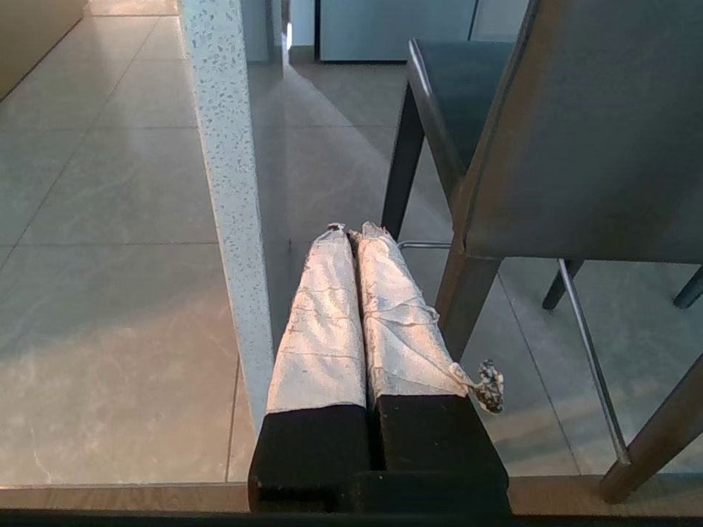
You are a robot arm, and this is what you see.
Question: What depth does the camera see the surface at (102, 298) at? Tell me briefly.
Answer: Depth: 106.9 centimeters.

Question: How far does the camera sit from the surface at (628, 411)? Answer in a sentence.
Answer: I'd estimate 97.8 centimeters.

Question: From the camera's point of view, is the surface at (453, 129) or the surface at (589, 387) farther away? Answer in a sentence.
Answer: The more distant is the surface at (589, 387).

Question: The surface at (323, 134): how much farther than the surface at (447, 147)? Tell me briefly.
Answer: Roughly 116.4 centimeters.

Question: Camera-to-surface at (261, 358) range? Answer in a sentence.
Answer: It's roughly 56.5 centimeters from the lens.

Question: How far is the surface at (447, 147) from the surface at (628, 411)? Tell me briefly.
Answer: ~76.6 centimeters

